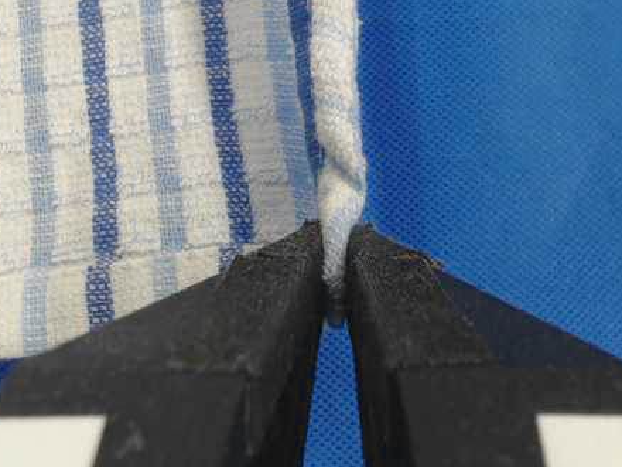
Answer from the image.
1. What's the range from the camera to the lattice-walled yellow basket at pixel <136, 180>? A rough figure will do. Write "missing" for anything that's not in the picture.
missing
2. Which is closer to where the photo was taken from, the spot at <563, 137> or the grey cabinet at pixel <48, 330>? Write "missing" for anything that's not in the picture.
missing
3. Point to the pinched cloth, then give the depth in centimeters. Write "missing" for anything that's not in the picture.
<337, 222>, 14 cm
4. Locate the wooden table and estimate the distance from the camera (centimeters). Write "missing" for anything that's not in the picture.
missing
